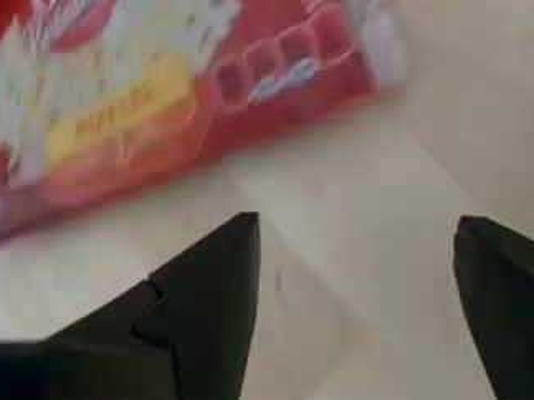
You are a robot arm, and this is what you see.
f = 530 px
Seen from the wrist camera, the packet at (177, 33) is offset from the fingertips by 4.8 centimetres to the left.
For the fingertips to be even with the packet at (177, 33), the arm must advance 6.3 centimetres.
